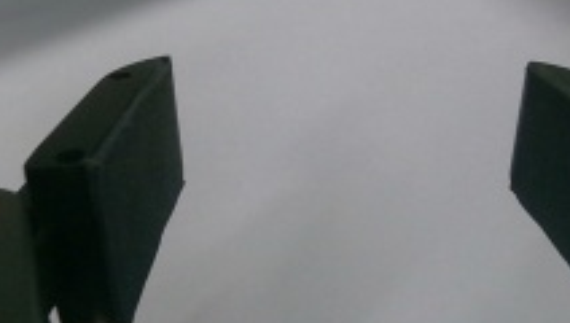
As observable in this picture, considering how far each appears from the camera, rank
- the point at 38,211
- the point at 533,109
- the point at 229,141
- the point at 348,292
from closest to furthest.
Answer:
the point at 38,211, the point at 533,109, the point at 348,292, the point at 229,141

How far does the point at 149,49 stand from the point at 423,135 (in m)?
0.096

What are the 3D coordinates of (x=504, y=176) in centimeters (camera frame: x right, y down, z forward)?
(7.2, 0.5, 18.9)

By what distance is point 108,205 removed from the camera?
77mm

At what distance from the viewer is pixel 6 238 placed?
0.070 m

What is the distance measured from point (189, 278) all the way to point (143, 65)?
0.070 meters

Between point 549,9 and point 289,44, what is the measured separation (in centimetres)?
12.1

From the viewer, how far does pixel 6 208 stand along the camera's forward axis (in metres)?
0.075

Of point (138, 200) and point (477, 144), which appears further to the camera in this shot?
point (477, 144)

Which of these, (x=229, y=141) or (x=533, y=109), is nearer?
(x=533, y=109)

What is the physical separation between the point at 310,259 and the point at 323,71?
71mm

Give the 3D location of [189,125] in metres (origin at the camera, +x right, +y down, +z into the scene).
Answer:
(-0.029, -0.011, 0.181)

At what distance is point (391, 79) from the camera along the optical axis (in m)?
0.205

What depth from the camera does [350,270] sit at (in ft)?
0.534

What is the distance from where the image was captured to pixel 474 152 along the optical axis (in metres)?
0.193

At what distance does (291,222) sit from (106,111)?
90mm

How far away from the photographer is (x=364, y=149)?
0.186m

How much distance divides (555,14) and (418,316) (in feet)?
0.508

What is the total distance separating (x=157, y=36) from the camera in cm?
19.9

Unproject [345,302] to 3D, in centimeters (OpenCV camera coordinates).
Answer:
(1.6, 3.7, 15.7)

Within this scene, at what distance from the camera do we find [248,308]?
153mm

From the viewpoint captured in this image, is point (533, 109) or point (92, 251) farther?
point (533, 109)

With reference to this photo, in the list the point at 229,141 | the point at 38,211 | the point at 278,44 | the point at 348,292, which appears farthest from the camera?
the point at 278,44
